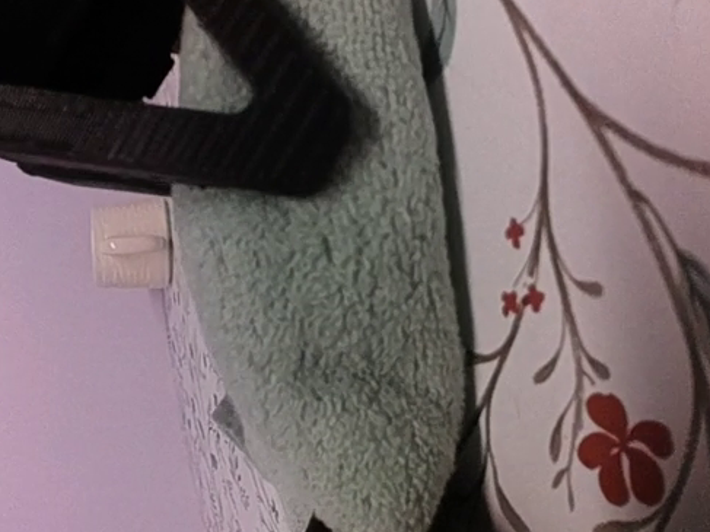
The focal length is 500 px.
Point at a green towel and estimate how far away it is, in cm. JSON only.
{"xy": [324, 300], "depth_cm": 7.6}
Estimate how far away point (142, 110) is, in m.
0.063
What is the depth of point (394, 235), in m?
0.078
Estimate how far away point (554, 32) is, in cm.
6.3
